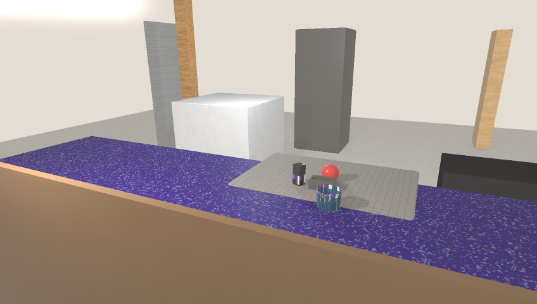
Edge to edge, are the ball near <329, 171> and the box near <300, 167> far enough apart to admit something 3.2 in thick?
No.

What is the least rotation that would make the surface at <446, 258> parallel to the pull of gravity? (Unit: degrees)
90 deg.

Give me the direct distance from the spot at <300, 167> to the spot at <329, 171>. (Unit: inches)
3.8 in.

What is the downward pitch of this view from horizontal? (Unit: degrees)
17 deg.

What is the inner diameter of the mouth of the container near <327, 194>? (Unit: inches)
2.5 in.

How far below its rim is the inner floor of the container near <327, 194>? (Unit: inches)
1.9 in.

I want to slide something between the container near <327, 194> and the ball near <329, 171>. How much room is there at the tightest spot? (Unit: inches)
4.7 in.

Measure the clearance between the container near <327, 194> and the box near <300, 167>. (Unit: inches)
4.6 in.

